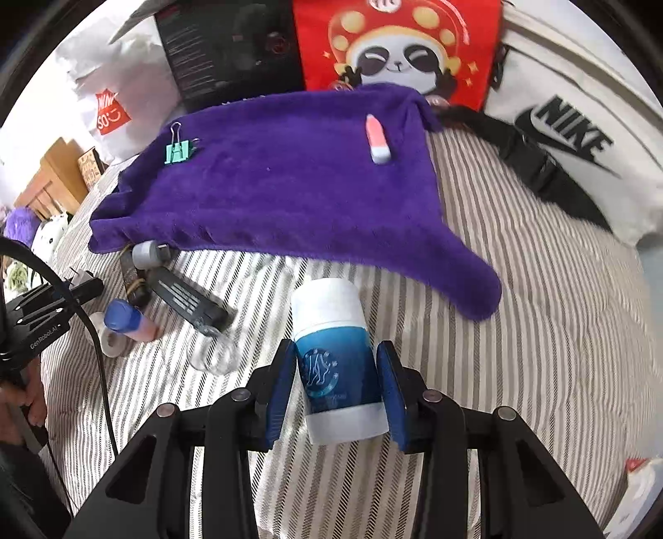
What's the camera's distance to the purple towel at (282, 183)? Tell me briefly.
=> It's roughly 20.2cm from the lens.
How far is the clip at (179, 150) from me, looking through this camera? Tell me briefly.
=> About 24.0cm from the camera.
Find the distance between the stick at (377, 139) and the camera. Tell me briefly.
=> The stick at (377, 139) sits about 20.6cm away.
Which is farther from the spot the photo was taken from, the spot at pixel (385, 439) or the spot at pixel (398, 322)? Tell me briefly.
=> the spot at pixel (398, 322)
Say the depth of the spot at pixel (295, 251). Tell me briefly.
=> 16.0cm.
